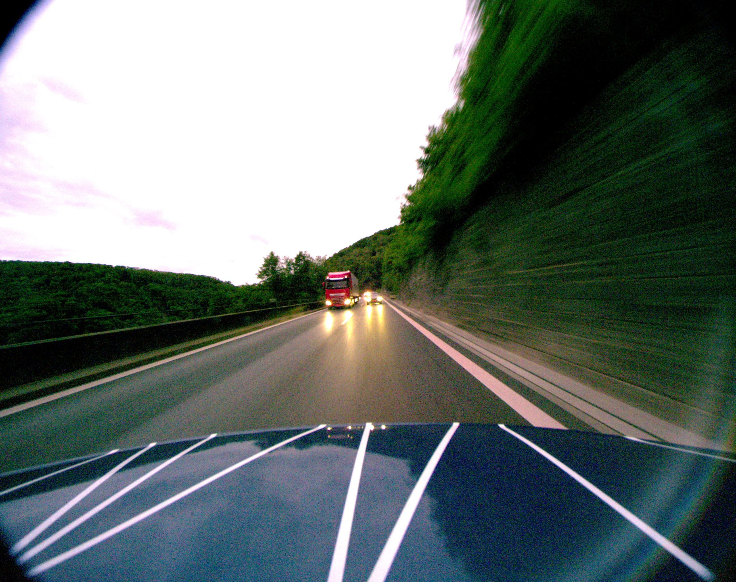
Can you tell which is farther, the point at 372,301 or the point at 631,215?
the point at 372,301

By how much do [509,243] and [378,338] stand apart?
5044 millimetres

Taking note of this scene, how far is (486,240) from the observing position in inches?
331

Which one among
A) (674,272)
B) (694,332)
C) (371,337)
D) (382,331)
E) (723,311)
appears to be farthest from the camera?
(382,331)

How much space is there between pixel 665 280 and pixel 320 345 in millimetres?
7558

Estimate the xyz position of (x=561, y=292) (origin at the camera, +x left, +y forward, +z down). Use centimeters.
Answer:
(-338, 456, -2)

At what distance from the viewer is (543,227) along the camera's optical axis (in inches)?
220

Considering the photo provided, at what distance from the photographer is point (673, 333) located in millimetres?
2749

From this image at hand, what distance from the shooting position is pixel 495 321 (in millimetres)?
6738

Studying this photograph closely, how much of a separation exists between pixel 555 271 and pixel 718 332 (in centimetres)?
255

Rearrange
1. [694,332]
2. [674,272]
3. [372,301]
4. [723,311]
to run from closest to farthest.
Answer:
1. [723,311]
2. [694,332]
3. [674,272]
4. [372,301]

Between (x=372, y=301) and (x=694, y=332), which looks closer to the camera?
(x=694, y=332)

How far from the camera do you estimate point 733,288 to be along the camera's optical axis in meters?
2.39

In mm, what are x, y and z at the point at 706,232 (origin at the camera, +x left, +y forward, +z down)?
(-3505, 2687, -639)

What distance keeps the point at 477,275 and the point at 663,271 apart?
5.66 meters

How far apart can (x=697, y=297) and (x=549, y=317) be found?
6.97 feet

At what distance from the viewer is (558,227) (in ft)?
16.6

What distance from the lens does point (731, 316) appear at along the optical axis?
2.35 m

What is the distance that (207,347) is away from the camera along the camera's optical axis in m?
8.57

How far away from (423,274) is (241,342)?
1364 cm

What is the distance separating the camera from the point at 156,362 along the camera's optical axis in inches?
260

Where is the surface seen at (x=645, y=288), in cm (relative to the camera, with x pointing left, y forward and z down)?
(-339, 316, -7)

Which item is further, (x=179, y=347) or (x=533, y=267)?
(x=179, y=347)
